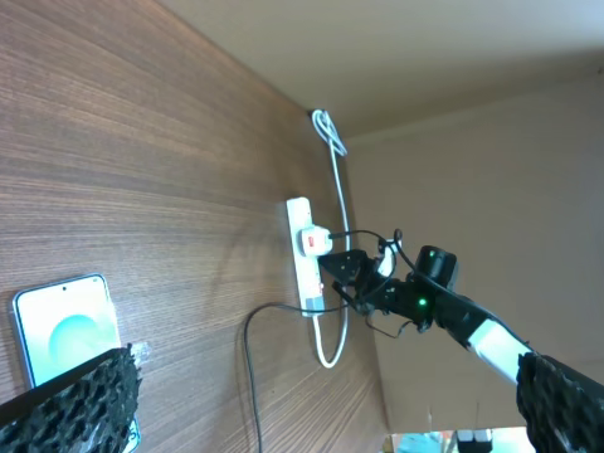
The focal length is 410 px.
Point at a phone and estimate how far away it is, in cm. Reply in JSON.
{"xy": [64, 313], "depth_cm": 29.4}
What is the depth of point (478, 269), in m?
0.99
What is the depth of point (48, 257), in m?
0.30
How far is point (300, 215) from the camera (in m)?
0.70
